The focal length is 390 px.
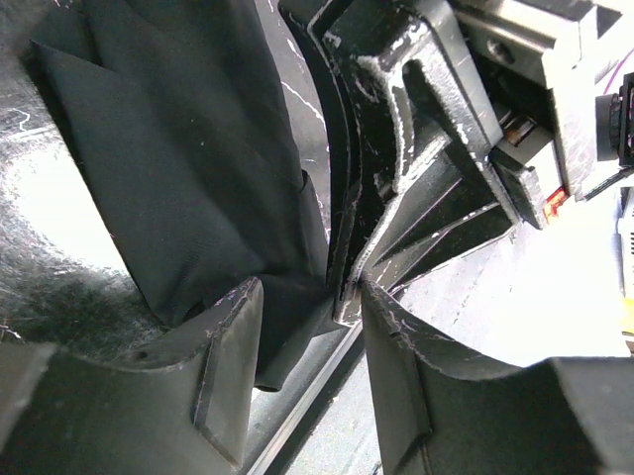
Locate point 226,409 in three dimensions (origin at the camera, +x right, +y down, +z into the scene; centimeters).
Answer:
(-2.2, 4.0, 9.2)

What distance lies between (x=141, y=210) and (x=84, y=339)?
4.9 cm

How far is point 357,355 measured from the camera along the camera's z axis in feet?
0.75

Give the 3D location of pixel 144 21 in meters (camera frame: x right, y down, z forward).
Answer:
(-0.064, -0.081, 0.141)

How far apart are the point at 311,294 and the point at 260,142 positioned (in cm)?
7.3

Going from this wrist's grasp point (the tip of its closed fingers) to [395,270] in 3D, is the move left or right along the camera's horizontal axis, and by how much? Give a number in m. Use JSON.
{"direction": "right", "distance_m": 0.032}

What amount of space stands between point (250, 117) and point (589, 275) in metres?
0.57

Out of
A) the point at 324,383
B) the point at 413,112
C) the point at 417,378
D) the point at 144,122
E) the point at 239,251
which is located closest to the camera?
the point at 417,378

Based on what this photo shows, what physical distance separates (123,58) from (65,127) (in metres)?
0.03

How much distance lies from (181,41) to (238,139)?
1.69 inches

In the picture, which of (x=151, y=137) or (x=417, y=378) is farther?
(x=151, y=137)

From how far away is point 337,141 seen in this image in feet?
0.40

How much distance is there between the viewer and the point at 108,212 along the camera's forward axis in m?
0.14

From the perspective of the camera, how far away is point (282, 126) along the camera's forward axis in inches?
7.25

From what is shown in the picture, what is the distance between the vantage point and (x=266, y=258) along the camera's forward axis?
179 mm

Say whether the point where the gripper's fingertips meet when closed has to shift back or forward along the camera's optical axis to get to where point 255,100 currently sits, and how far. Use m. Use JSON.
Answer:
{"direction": "forward", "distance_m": 0.025}

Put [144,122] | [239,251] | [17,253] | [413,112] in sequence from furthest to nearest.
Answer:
[239,251]
[144,122]
[17,253]
[413,112]

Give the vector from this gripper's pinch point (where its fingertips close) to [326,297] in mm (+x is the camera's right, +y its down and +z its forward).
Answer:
(5, 4, 9)

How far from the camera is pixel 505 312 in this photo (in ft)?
1.15

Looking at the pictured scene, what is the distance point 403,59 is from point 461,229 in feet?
0.30

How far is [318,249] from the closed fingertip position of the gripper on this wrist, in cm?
4.6

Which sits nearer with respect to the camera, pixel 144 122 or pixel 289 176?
pixel 144 122

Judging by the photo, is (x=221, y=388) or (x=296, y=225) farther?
(x=296, y=225)

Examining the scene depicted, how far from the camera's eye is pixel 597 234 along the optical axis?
1.884ft

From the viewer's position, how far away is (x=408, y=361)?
0.252 feet

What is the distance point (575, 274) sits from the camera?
49.8cm

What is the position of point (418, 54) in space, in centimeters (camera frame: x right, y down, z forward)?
(1.9, -3.5, 7.2)
